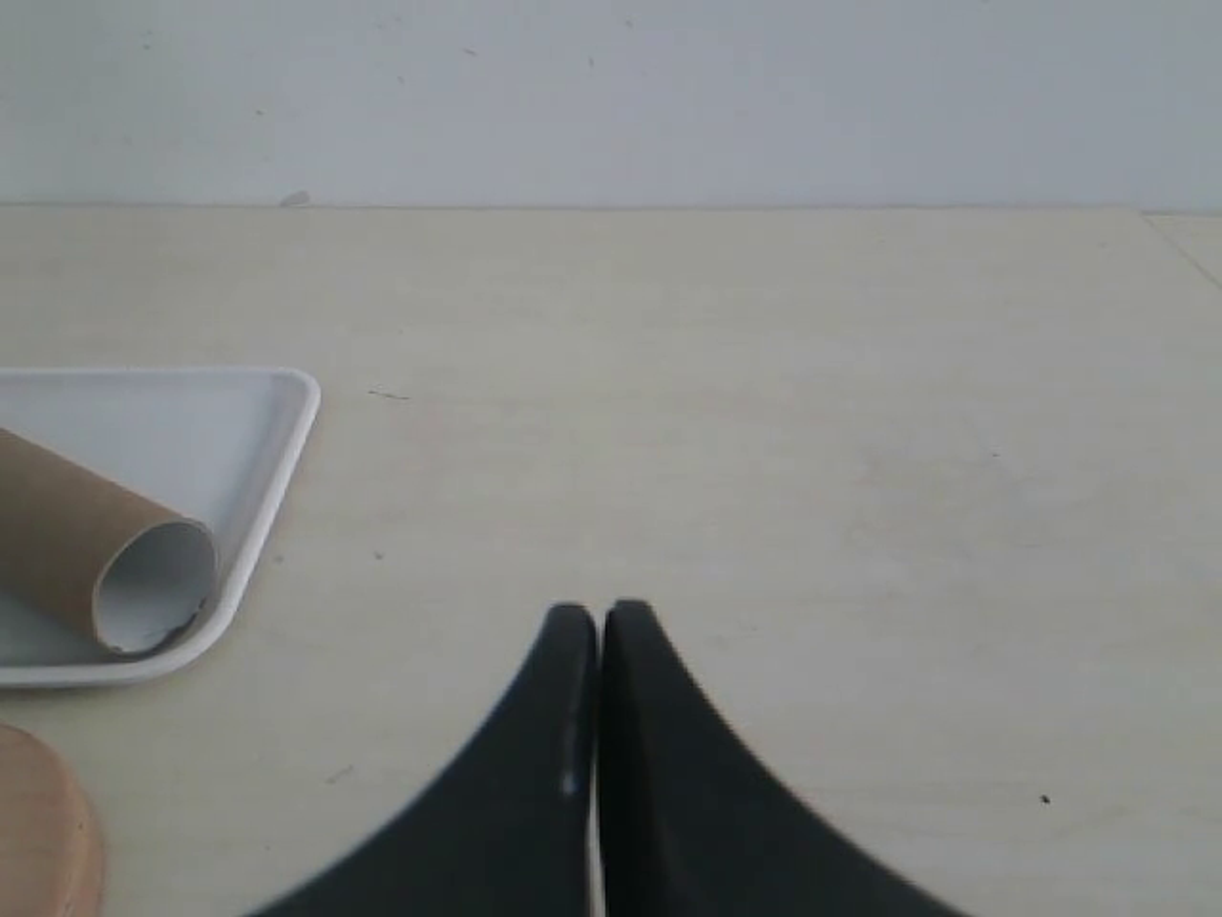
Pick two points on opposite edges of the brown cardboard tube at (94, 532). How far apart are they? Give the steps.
Real span ≈ 4.9 cm
Edges: (53, 616), (118, 484)
Span in the image = √((118 - 53)² + (616 - 484)²) = 147 px
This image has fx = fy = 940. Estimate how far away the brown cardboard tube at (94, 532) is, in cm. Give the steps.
Depth = focal length · real span / span in the image = 940 · 4.9 / 147 = 31.3 cm
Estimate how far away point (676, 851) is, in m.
0.07
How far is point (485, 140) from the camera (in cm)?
64.0
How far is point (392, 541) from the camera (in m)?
0.39
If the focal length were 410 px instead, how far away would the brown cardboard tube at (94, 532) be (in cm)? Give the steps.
Depth = focal length · real span / span in the image = 410 · 4.9 / 147 = 13.7 cm
